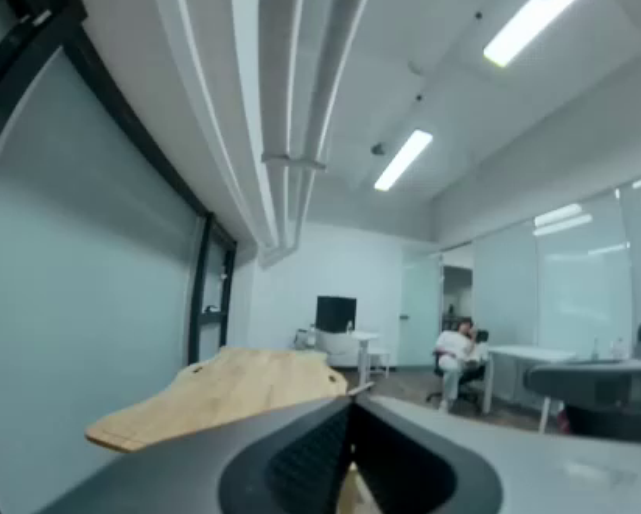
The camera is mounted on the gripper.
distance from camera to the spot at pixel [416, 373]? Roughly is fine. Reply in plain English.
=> Somewhere near 3.7m.
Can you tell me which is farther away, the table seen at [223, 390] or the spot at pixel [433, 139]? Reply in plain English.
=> Probably the spot at pixel [433, 139].
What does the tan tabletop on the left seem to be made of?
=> It seems to be made of wood.
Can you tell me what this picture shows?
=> It shows an indoor room seen from a low, tilted camera, with tables, a dark screen, glass panels, pipes along the ceiling and someone seated in the background.
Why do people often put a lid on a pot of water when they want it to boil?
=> To keep the heat in
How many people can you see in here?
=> I can see one person.
